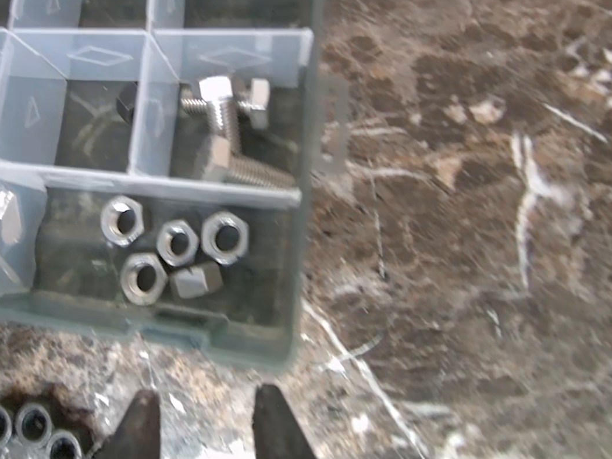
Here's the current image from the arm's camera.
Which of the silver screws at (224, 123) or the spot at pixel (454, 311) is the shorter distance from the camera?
The silver screws at (224, 123).
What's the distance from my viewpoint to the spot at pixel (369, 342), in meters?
0.215 metres.
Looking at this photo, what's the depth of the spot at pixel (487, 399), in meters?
0.218 metres.
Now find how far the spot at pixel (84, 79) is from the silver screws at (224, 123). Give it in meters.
0.104 metres.
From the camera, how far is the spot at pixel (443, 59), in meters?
0.228 metres.
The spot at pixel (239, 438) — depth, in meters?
0.208 metres.
